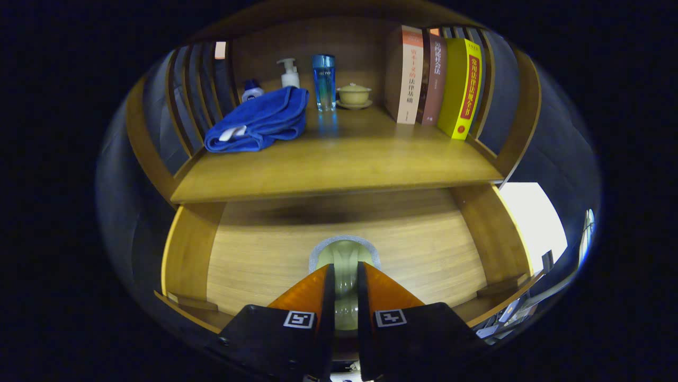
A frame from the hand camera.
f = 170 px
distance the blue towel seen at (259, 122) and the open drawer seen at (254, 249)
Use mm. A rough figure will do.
242 millimetres
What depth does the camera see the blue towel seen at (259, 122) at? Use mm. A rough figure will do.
227 millimetres
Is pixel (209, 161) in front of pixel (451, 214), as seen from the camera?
yep
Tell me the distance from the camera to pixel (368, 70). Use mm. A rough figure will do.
331 millimetres
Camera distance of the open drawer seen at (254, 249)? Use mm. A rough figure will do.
259 millimetres
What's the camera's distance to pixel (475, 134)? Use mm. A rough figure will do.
235 millimetres
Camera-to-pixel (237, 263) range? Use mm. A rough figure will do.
239 millimetres
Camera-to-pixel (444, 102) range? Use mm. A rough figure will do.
252 millimetres
